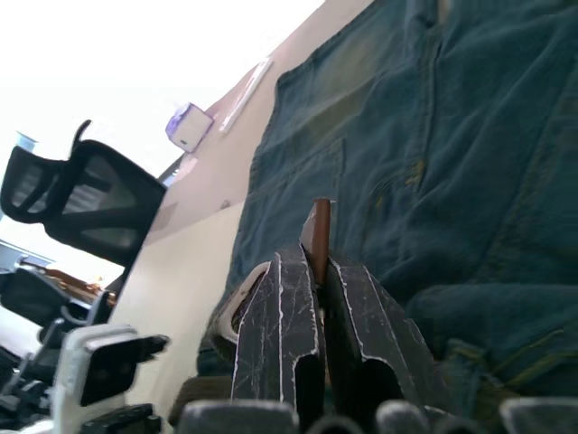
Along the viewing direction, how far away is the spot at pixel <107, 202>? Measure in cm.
Approx. 107.6 cm.
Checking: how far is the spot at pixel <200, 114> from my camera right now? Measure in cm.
Approx. 79.6 cm.
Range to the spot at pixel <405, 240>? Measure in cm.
Approx. 21.2 cm.
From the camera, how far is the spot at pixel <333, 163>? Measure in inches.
Approx. 13.2 in.
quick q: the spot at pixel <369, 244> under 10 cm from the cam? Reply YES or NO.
NO.
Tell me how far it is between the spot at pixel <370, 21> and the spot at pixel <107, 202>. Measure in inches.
Approx. 37.1 in.
